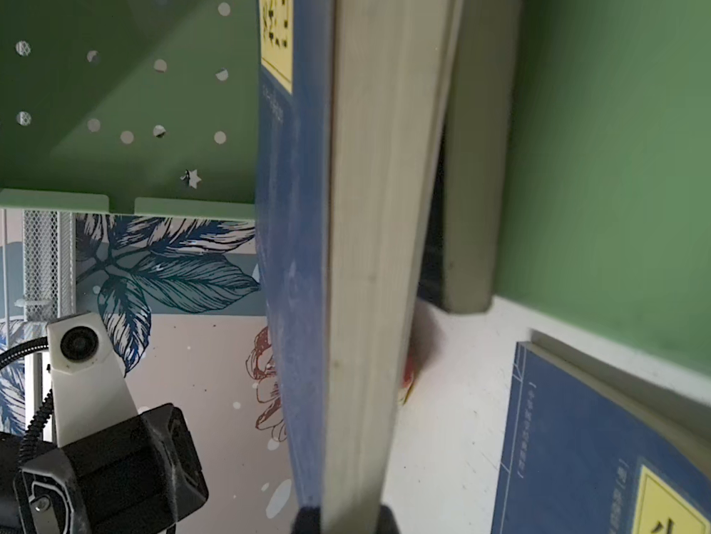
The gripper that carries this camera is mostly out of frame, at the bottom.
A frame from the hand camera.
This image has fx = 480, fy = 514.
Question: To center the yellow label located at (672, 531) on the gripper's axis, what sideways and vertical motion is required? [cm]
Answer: It's 11.4 centimeters right and 6.6 centimeters down in the gripper's frame.

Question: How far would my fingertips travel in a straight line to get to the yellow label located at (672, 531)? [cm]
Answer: Distance is 13.9 centimeters.

